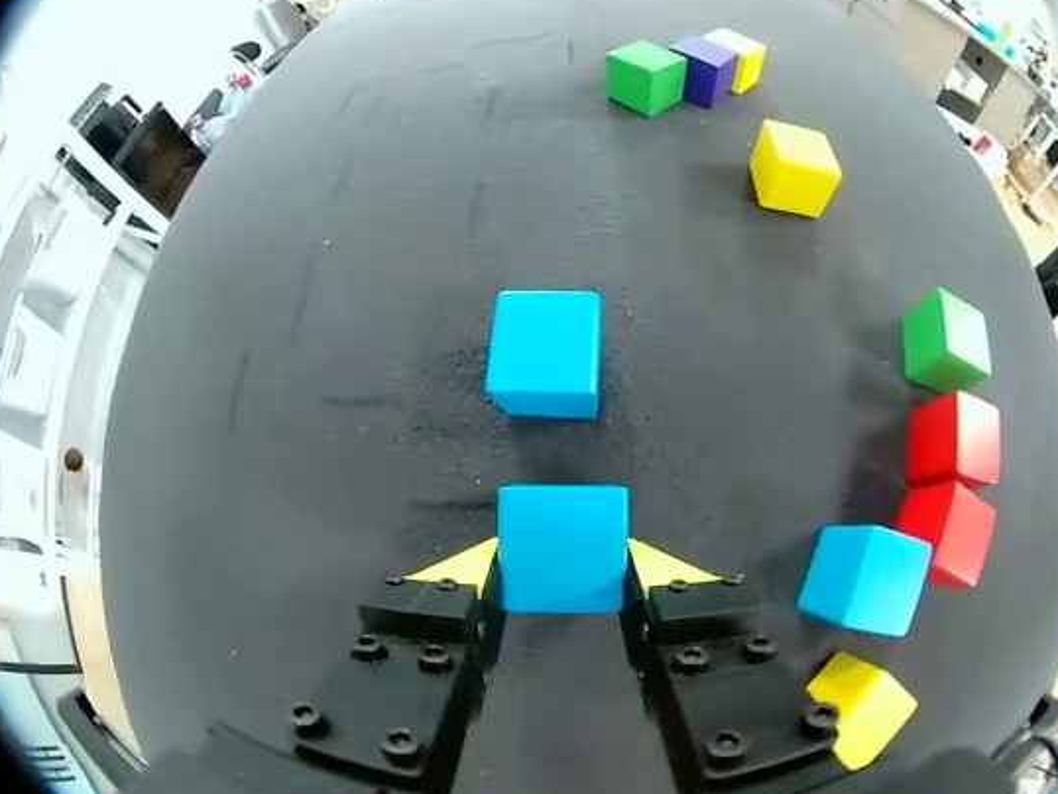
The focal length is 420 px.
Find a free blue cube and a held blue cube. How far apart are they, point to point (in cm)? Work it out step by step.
Free blue cube: at (547, 354), depth ≈ 11.2 cm
Held blue cube: at (559, 545), depth ≈ 9.2 cm
Gap across the image ≈ 4.6 cm
Depth gap = 11.2 - 9.2 = 2.0 cm
Distance = √(gap across the image² + depth gap²) = √(4.6² + 2.0²) = 5.0 cm
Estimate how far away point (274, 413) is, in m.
0.15
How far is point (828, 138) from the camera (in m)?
0.17
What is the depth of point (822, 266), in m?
0.15
